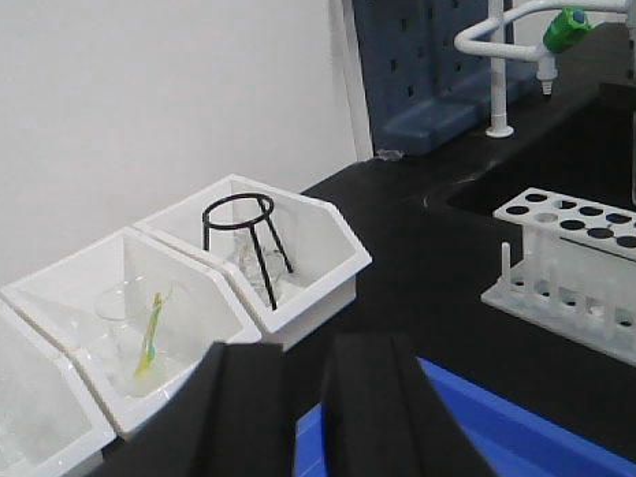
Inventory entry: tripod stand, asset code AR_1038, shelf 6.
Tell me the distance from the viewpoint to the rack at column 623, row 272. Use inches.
Approx. 24.6 inches
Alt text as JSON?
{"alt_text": "Black lab bench with white bins, a white rack with round holes and a white tap, seen past dark gripper fingers"}
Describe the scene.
A black lab-style bench holds a row of open white bins on the left and a white rack with round holes on the right. One bin has a black ring-shaped stand in it, and another has a clear container with a yellow-green stick. A white tap with a green end stands at the back, and dark gripper fingers reach in from the bottom in front of a blue tray-like object.
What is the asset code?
The asset code is AR_1038.
